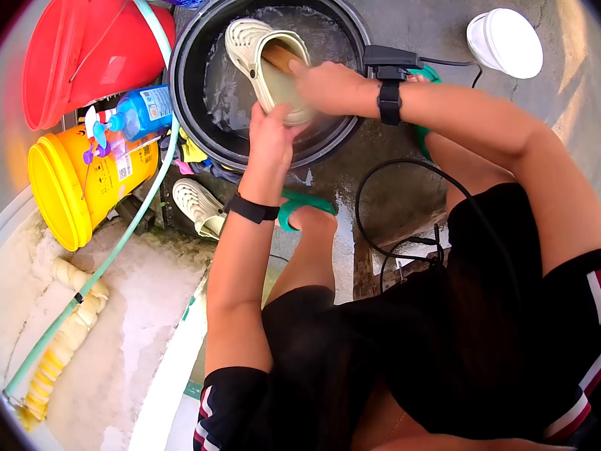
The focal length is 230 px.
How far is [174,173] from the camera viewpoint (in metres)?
0.699

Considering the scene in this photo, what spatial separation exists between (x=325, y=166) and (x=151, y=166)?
0.548 m

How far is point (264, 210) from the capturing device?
1.043 feet

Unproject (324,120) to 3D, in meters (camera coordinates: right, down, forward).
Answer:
(0.051, -0.224, 0.454)

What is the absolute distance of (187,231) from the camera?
81.2 cm

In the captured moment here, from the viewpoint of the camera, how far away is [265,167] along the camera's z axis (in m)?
0.315

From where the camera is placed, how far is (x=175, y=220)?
797 mm

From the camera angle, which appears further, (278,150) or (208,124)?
(208,124)

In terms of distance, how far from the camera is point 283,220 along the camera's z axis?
2.075 feet

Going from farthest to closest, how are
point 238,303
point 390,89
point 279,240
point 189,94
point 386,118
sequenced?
point 279,240 → point 189,94 → point 238,303 → point 386,118 → point 390,89

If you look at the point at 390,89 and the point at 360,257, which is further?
the point at 360,257

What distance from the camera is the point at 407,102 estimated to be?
0.683ft

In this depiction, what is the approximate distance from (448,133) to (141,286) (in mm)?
785

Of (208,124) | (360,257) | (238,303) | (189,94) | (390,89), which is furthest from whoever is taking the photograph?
(360,257)

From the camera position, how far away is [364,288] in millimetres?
603

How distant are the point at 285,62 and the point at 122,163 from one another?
0.481 m

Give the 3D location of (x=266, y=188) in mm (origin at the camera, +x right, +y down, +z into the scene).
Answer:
(-48, -53, 322)

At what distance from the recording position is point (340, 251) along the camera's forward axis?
811mm

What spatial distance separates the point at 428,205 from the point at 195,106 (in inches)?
27.61

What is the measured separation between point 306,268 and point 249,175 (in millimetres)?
204

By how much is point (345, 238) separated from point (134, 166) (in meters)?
0.714

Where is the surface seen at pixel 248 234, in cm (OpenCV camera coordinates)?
(-7.1, 1.3, 31.4)

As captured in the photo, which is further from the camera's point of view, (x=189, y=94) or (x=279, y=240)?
(x=279, y=240)
